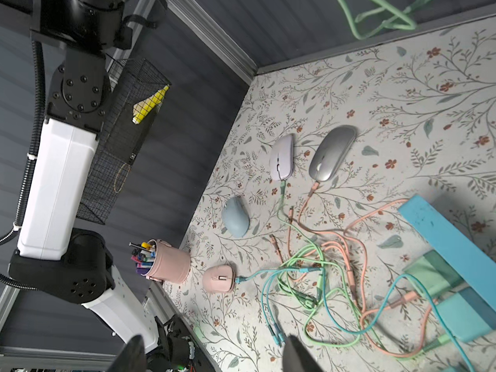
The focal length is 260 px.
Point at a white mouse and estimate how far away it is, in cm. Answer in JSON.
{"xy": [281, 156], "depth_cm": 60.8}
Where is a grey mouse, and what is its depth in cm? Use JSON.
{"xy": [333, 148], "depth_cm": 50.1}
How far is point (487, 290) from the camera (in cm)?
26.6
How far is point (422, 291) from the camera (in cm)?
32.2
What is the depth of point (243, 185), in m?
0.711
